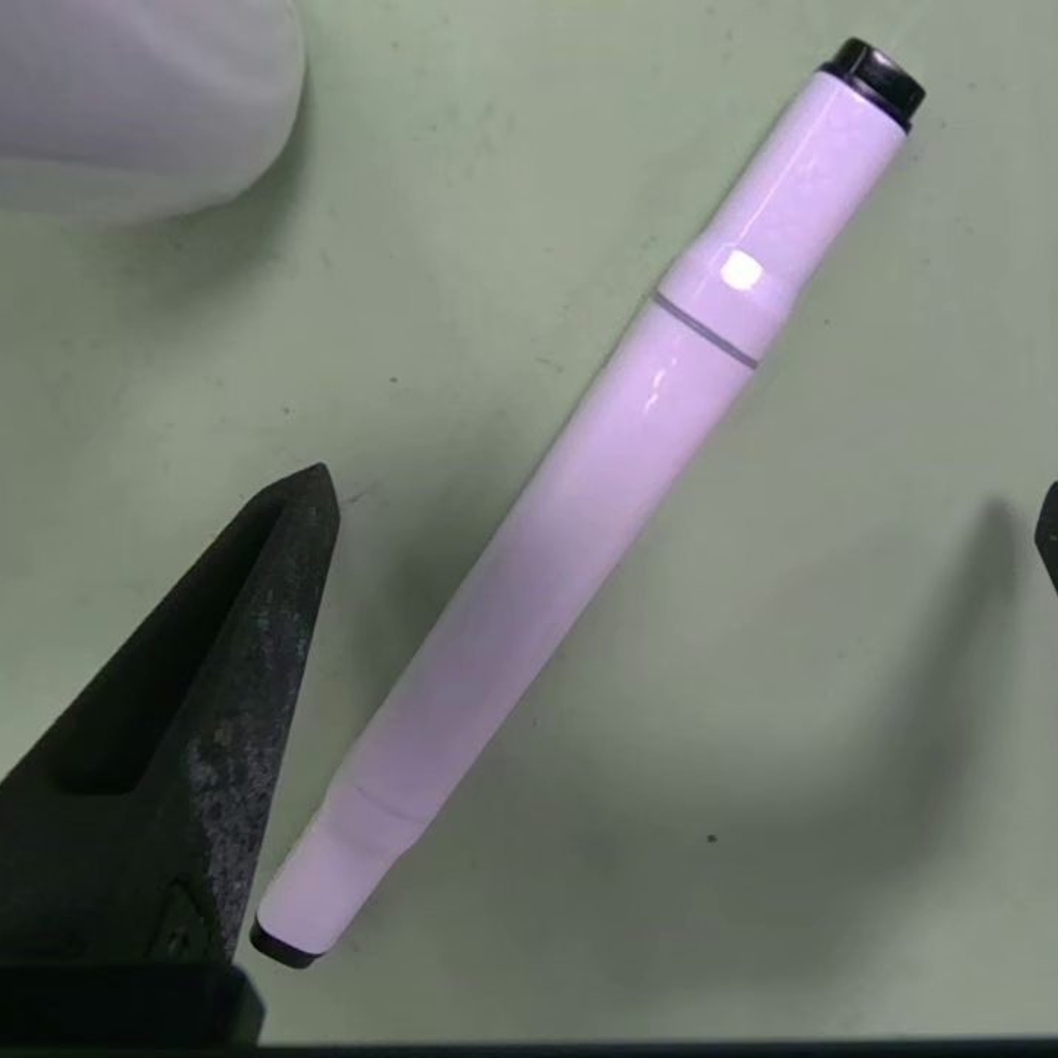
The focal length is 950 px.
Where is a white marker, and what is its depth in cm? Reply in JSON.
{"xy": [581, 501], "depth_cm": 12.2}
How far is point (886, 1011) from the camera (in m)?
0.170
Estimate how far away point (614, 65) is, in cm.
12.0
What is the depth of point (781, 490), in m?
0.138
